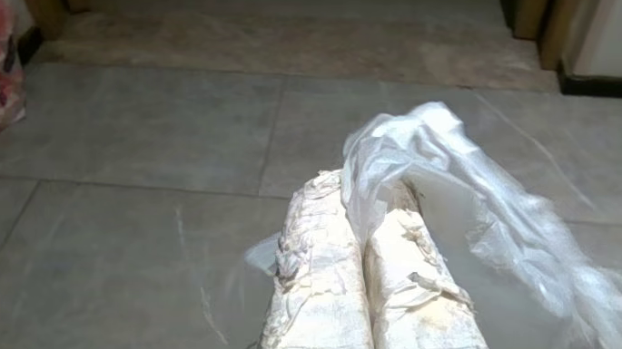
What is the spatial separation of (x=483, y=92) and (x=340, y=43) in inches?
13.72

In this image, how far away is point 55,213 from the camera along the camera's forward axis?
1014 millimetres

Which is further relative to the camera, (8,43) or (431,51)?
(431,51)

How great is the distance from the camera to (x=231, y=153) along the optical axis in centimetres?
111.8

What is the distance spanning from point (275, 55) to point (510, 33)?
0.554m

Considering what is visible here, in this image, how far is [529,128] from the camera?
1.160 meters

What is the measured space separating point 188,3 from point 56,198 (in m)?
0.699

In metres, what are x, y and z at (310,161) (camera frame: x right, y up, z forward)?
(-0.003, 0.021, 1.101)

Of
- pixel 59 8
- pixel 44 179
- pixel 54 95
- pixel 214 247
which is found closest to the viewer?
pixel 214 247

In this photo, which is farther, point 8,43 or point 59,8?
point 59,8

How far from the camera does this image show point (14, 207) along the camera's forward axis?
3.365 feet

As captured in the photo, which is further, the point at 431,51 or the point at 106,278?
the point at 431,51

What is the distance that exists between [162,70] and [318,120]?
0.388 metres

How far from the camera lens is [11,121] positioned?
1179 mm

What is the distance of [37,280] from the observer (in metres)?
0.910

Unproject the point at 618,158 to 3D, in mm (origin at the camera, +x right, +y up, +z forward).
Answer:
(569, 29, 1097)

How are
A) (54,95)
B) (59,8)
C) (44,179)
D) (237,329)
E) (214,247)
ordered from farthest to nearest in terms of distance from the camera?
(59,8)
(54,95)
(44,179)
(214,247)
(237,329)

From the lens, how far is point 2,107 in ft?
3.764

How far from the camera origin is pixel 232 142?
1140mm

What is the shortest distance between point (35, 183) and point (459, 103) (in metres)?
0.838

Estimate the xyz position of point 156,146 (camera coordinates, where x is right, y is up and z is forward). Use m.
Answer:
(-0.299, 0.052, 1.137)

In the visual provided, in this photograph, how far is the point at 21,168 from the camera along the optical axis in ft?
3.593

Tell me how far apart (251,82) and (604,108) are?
0.726 metres
